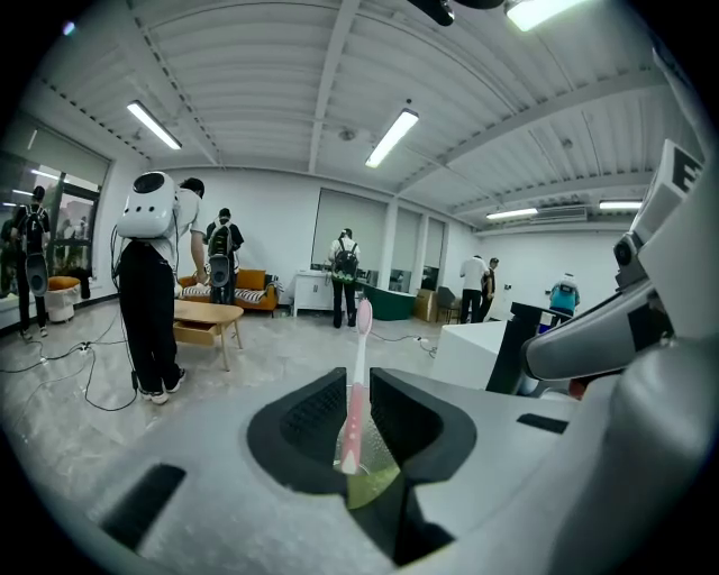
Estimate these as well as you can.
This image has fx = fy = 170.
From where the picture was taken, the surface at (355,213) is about 3634 millimetres away.
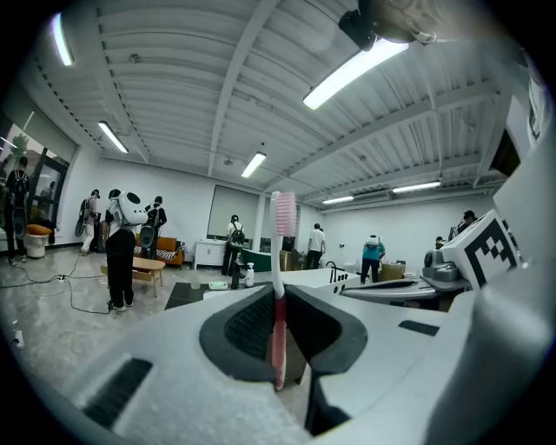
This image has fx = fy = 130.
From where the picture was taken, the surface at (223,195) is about 4166 millimetres away.
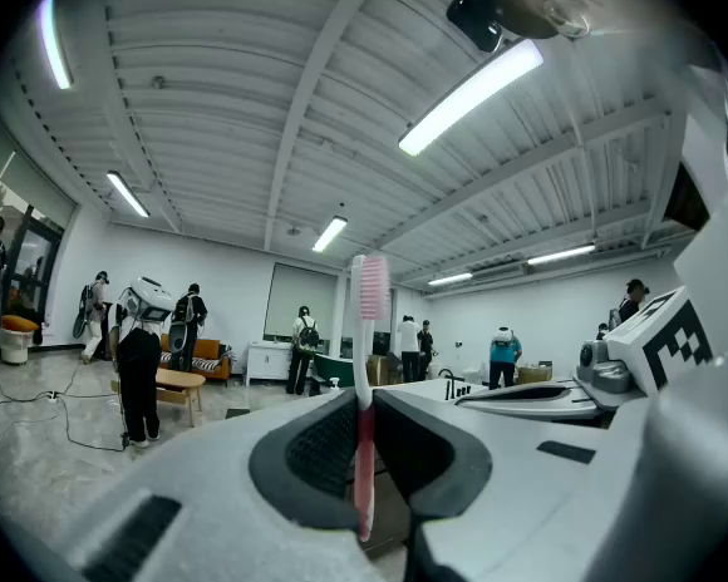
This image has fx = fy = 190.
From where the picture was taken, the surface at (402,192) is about 2273 millimetres away.
